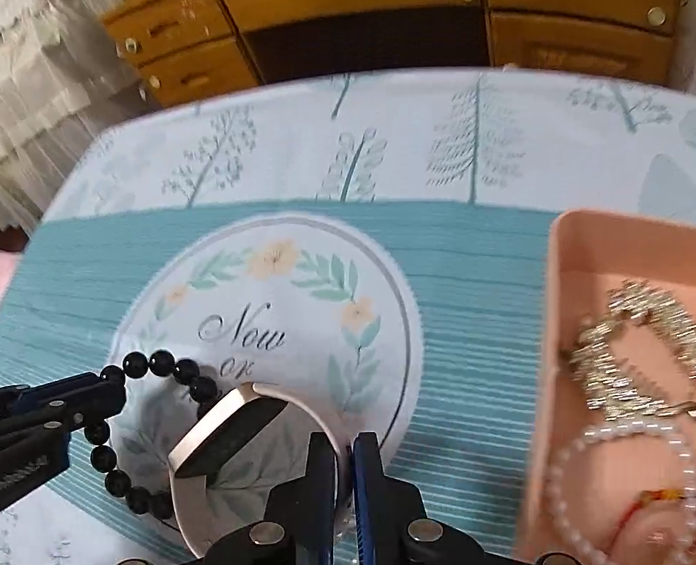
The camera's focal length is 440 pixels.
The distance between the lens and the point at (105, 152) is 17.0 inches.
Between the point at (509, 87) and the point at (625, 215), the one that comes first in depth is the point at (625, 215).
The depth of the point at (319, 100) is 13.6 inches.
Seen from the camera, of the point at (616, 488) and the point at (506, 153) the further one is the point at (506, 153).
